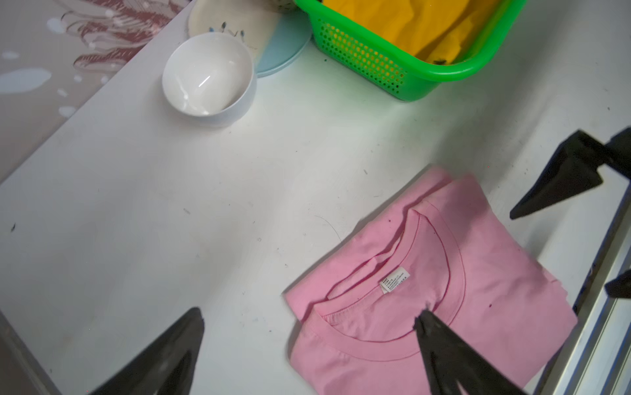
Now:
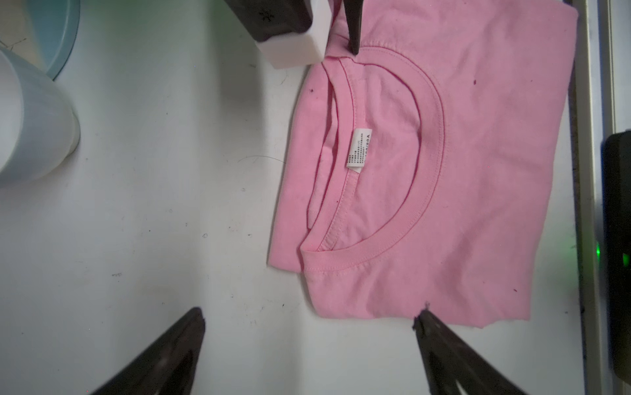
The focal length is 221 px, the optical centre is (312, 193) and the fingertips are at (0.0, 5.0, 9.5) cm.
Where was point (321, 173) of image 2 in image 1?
[360, 272]
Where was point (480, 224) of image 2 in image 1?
out of view
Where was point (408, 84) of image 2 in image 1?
[450, 271]
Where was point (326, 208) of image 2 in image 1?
[348, 296]
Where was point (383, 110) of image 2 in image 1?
[424, 270]
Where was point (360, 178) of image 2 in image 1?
[382, 297]
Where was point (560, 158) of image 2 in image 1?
out of view
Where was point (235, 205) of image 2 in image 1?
[292, 239]
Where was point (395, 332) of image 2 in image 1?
out of view
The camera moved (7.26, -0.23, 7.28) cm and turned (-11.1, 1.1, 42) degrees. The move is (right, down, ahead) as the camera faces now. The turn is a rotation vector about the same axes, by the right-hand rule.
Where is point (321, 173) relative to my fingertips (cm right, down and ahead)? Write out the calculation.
Match in image 1: (360, 272)
Lens distortion: small, but non-square pixels can throw off triangulation
Estimated depth ≈ 20.6 cm
Right of the camera ≈ 0.8 cm
Down from the camera ≈ -1.7 cm
Offset = (right, down, depth) − fingertips = (0.8, -1.7, 20.6) − (0.0, 5.0, 9.5) = (0.8, -6.7, 11.1) cm
Between the fingers? no
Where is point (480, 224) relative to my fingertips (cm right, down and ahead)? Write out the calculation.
Match in image 1: out of view, so can't triangulate
Estimated depth ≈ 19.8 cm
Right of the camera ≈ 15.1 cm
Down from the camera ≈ 2.6 cm
Offset = (right, down, depth) − fingertips = (15.1, 2.6, 19.8) − (0.0, 5.0, 9.5) = (15.1, -2.4, 10.3) cm
Between the fingers? no
